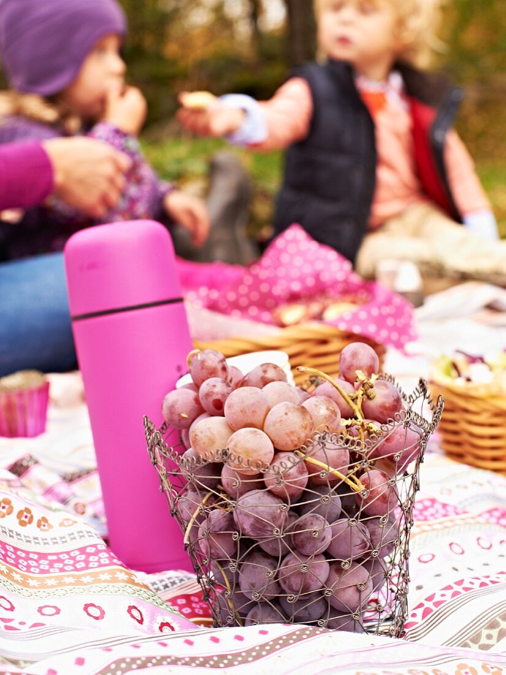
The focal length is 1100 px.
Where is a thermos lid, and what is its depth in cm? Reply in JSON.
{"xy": [120, 269], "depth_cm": 80.0}
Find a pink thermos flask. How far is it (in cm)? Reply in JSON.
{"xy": [129, 375], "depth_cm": 79.8}
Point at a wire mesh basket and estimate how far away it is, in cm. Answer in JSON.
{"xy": [304, 521], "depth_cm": 65.4}
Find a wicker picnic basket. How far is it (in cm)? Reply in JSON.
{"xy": [297, 346], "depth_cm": 96.5}
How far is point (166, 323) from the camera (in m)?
0.81
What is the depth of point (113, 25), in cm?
153.3
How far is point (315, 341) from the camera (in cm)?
98.4
